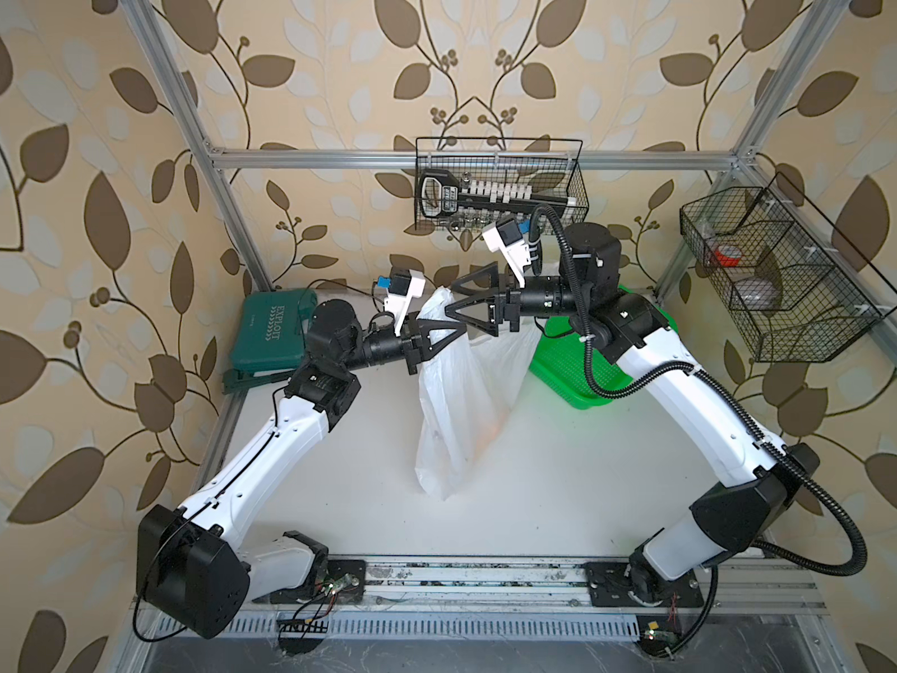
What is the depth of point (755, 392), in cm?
91.5
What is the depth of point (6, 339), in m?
0.54
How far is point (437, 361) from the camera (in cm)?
64.7
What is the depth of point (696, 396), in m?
0.46
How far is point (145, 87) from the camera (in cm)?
78.9
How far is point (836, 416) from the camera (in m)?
0.72
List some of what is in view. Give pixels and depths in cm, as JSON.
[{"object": "red tape roll", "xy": [729, 256], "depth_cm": 82.8}]
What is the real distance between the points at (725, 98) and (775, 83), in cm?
8.3
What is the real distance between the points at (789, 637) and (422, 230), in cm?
111.6
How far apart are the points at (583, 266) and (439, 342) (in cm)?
23.8
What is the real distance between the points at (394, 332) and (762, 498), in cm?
45.2
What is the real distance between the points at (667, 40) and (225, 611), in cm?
111.7
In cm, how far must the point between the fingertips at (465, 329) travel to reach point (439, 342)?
4.4
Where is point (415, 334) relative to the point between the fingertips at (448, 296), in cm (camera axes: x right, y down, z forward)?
-4.7, 5.5, -2.8
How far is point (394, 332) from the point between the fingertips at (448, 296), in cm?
9.5
